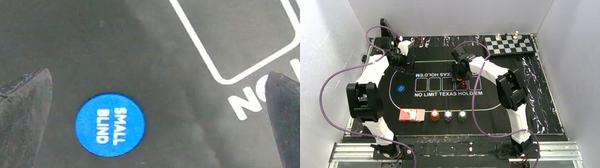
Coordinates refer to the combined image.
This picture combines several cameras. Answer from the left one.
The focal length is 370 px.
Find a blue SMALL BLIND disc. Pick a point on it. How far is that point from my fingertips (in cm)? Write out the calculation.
Where the fingertips would meet: pixel (157, 79), depth ≈ 14.9 cm
Blue SMALL BLIND disc: pixel (110, 125), depth ≈ 26.6 cm
Ahead = object depth - fingertip depth = 26.6 - 14.9 = 11.7 cm
Right of the fingertips ≈ -3.6 cm
Down from the fingertips ≈ 4.7 cm
Straight-line distance = sqrt(ahead^2 + right^2 + down^2) = sqrt(11.7^2 + (-3.6)^2 + 4.7^2) = 13.1 cm
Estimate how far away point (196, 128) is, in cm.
27.9
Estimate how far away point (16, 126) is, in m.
0.116
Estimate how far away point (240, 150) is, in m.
0.288
